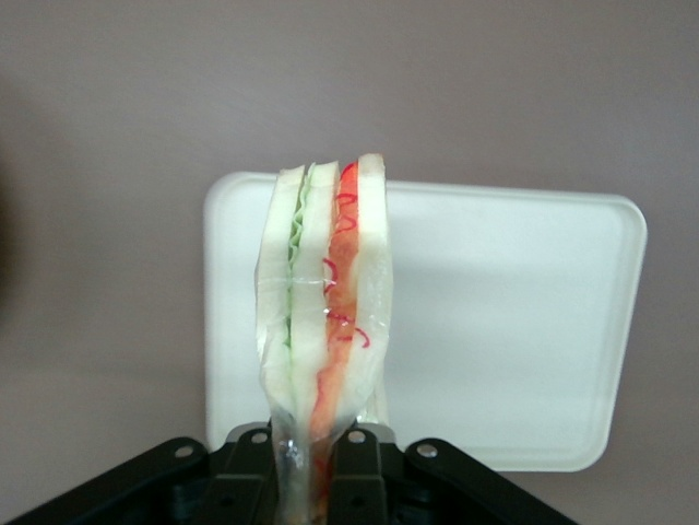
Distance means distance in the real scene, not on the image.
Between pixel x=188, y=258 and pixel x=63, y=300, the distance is 114mm.
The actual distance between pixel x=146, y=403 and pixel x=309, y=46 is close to 341mm.
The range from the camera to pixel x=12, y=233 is 349mm.
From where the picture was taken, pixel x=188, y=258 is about 363mm away.
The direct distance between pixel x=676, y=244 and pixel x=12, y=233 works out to 581mm.
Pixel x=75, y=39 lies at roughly 326mm from the camera.
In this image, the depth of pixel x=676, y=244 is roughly 386mm.
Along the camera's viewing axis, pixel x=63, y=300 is 363mm out.
